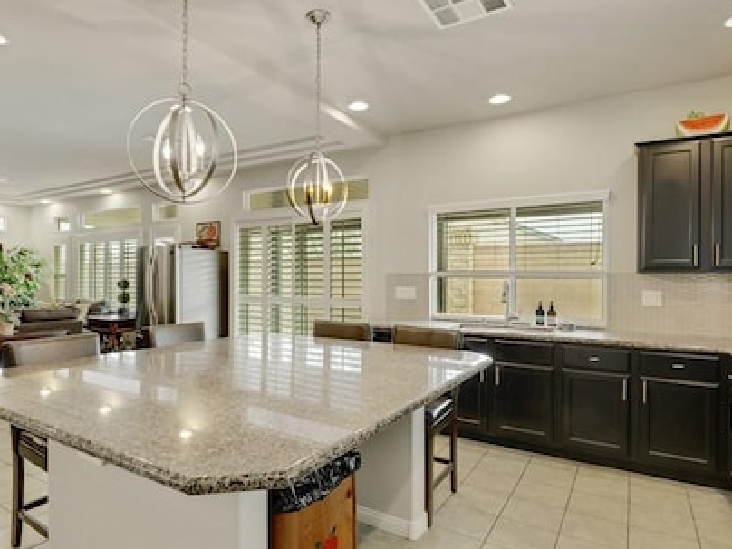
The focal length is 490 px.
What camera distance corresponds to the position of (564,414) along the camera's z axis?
3.68m

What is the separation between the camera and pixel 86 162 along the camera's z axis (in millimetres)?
5802

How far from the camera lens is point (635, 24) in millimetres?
2966

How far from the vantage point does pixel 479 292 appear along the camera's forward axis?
15.6ft

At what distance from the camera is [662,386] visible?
11.1ft

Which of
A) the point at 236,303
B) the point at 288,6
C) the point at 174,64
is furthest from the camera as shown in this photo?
the point at 236,303

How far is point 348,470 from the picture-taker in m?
1.75

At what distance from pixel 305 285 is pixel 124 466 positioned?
4.68m

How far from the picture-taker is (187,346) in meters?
2.90

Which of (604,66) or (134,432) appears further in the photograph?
(604,66)

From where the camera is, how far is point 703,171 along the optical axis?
3589 millimetres

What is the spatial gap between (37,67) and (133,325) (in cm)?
400

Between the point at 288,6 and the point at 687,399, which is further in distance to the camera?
the point at 687,399

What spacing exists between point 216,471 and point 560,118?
423 cm

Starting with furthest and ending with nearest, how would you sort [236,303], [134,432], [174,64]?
[236,303]
[174,64]
[134,432]

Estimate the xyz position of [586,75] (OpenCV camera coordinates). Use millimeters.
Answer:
(1575, -1443, 3682)

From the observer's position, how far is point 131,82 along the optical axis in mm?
3452

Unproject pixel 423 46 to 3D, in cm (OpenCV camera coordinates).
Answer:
(35, -144, 313)

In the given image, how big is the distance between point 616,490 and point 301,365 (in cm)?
228

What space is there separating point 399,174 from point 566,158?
1.57 meters

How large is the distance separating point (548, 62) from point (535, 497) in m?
2.85

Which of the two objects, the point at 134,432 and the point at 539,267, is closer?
the point at 134,432

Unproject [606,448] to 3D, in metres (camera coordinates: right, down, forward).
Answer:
(1.66, 1.22, 3.55)
